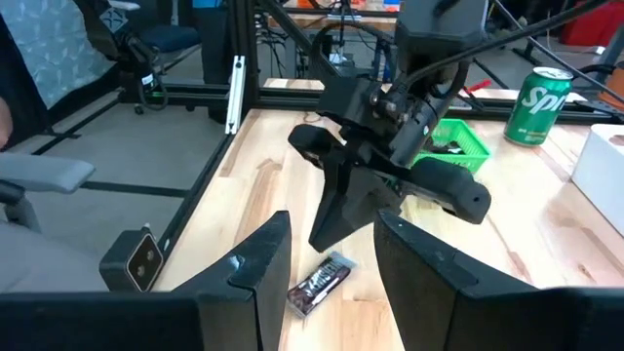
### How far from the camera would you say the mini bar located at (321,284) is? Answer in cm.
The mini bar located at (321,284) is at a depth of 31.3 cm.

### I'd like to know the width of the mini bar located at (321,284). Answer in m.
The width across the mini bar located at (321,284) works out to 0.026 m.

